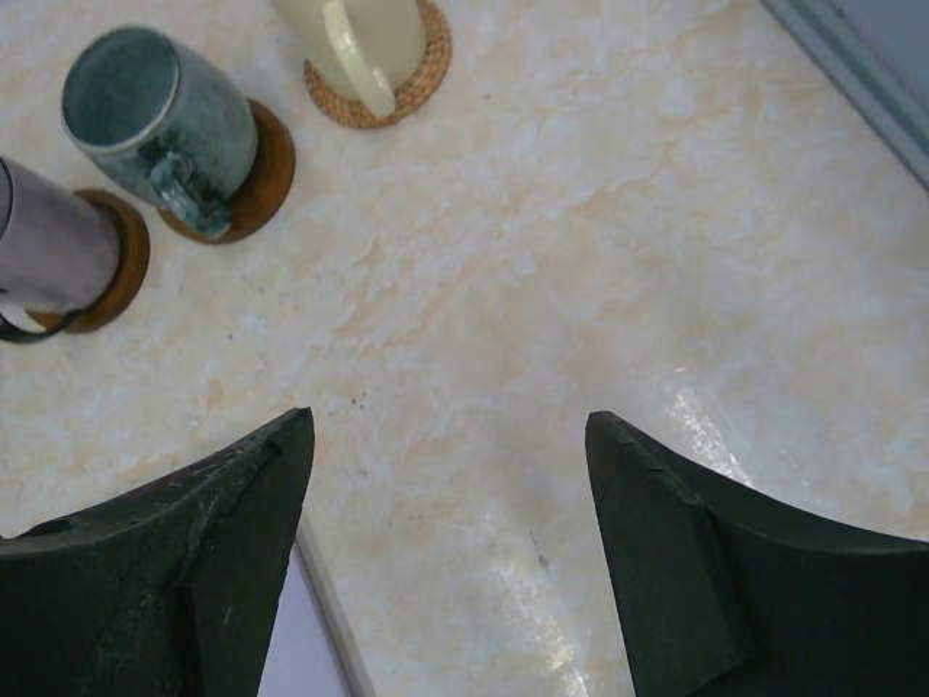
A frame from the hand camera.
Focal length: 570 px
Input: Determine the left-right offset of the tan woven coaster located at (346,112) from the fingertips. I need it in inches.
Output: Left by 3.0 in
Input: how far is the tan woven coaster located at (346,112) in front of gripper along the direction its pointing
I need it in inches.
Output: 11.7 in
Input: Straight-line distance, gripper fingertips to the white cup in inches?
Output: 10.7 in
